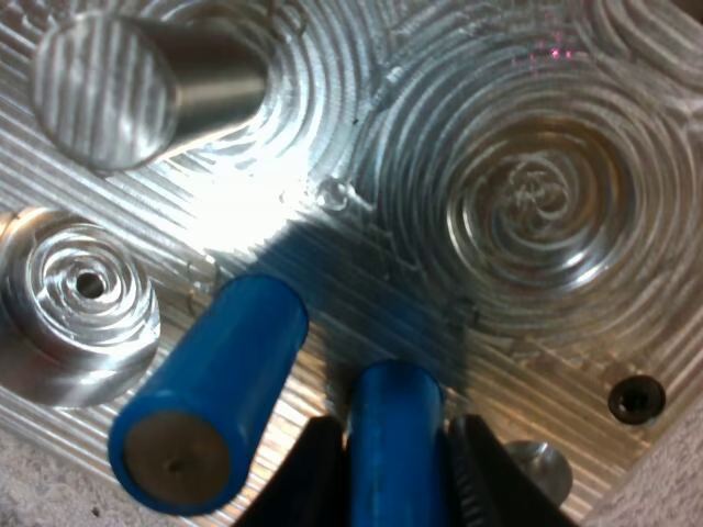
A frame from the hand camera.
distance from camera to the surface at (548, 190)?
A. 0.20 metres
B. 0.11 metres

B. 0.11 metres

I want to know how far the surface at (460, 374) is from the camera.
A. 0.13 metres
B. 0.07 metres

A. 0.13 metres

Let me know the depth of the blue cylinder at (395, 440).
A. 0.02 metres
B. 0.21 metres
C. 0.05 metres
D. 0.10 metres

D. 0.10 metres

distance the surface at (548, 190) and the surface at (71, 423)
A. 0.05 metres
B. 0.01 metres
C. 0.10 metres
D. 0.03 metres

C. 0.10 metres

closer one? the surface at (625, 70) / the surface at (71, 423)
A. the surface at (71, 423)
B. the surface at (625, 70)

B. the surface at (625, 70)

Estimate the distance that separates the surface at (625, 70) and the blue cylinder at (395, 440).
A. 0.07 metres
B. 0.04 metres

A. 0.07 metres

